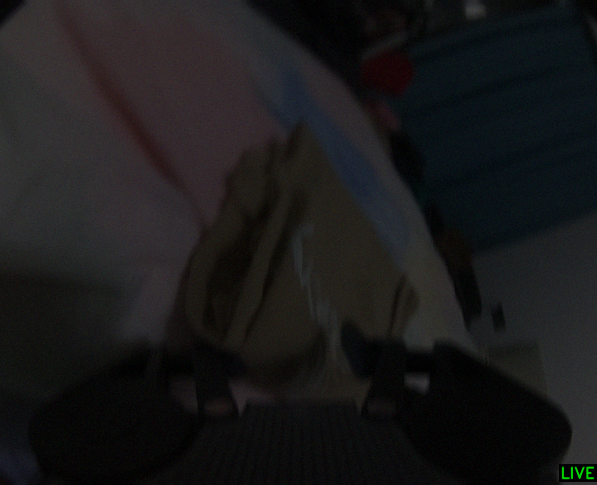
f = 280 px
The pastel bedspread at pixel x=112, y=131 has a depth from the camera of 124 mm.
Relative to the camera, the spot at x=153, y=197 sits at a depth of 145 mm.
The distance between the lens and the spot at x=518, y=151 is 1300 mm.
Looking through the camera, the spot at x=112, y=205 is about 119 mm away.
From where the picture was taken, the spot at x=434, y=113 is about 1334 mm away.
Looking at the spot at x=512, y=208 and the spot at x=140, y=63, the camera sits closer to the spot at x=140, y=63.
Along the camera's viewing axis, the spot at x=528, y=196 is 1477 mm out.
